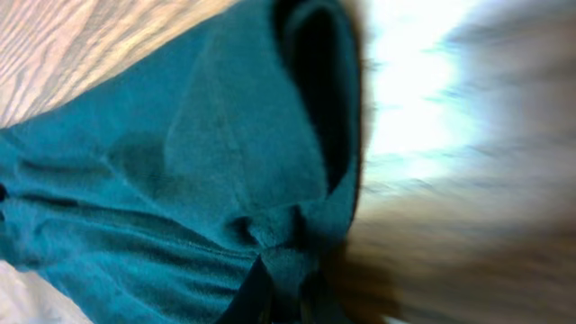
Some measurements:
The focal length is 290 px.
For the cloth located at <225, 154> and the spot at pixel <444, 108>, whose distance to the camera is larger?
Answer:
The cloth located at <225, 154>.
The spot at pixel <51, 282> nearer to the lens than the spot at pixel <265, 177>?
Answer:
No.
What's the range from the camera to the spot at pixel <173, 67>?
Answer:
Around 107 mm.
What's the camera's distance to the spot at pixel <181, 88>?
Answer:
Around 106 mm.
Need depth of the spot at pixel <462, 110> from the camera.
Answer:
Around 61 mm.
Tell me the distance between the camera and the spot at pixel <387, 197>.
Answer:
Around 76 mm.
